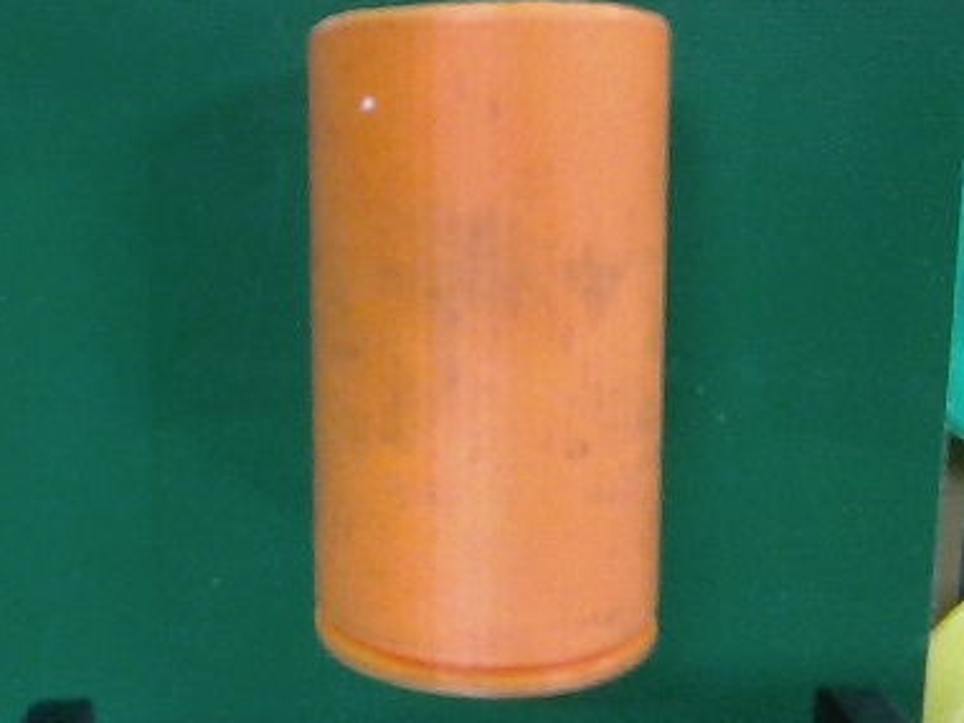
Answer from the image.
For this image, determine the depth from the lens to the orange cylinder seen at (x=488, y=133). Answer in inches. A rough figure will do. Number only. 5
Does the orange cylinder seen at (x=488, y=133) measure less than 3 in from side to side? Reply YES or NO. YES
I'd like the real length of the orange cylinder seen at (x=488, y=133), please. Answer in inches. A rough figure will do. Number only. 3
